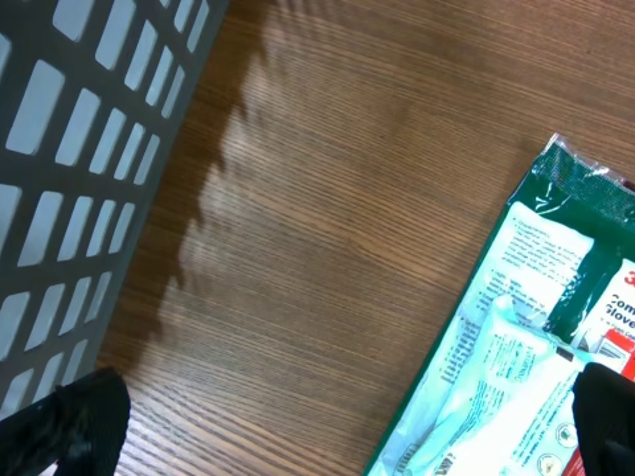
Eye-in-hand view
Give me the range from the camera to the point at (404, 233).
a) 14.9 centimeters
b) 26.3 centimeters
b
the depth at the point at (394, 392)?
a) 26.1 centimeters
b) 45.2 centimeters
a
what's the real distance the point at (335, 148) to the point at (492, 127)
a) 9.9 centimeters
b) 5.5 centimeters
a
Guess how far the point at (492, 127) is from the lens.
a) 5.5 centimeters
b) 2.5 centimeters
c) 11.9 centimeters
d) 26.0 centimeters
d
What's the depth to the point at (303, 419)?
a) 54.8 centimeters
b) 12.8 centimeters
c) 26.5 centimeters
c
What distance is the point at (335, 148) from the camera at?
a) 40.9 centimeters
b) 26.8 centimeters
b
